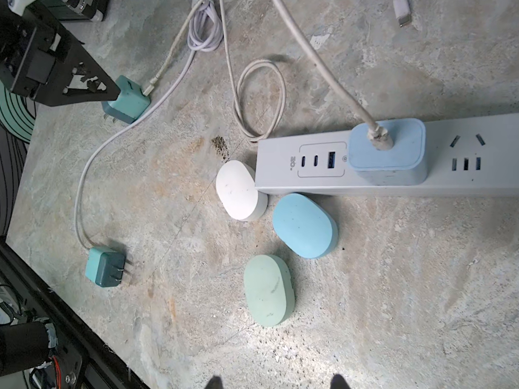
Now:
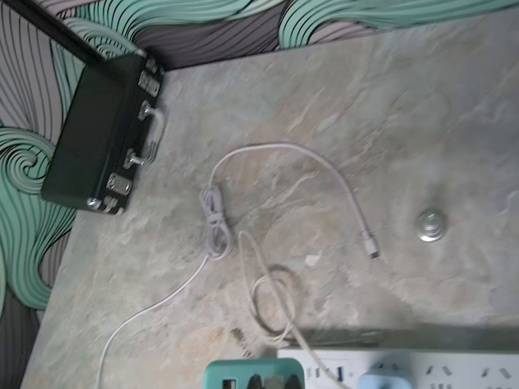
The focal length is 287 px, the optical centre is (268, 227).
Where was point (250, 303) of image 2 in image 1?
[235, 106]
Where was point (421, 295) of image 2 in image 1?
[462, 66]
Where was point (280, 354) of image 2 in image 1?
[261, 149]
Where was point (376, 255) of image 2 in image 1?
[407, 20]
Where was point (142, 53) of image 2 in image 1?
out of view
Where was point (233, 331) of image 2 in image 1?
[214, 140]
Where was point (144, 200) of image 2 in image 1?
[125, 2]
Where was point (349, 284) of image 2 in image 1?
[361, 66]
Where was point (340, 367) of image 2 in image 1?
[332, 152]
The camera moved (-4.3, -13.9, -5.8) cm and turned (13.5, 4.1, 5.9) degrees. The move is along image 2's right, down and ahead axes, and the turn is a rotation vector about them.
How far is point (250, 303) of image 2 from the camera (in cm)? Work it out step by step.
Same point in image 1: (235, 106)
Lens distortion: small, but non-square pixels can throw off triangulation
Estimated depth ≈ 38.4 cm
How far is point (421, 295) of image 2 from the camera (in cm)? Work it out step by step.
Same point in image 1: (462, 66)
Lens distortion: small, but non-square pixels can throw off triangulation
Estimated depth ≈ 30.5 cm
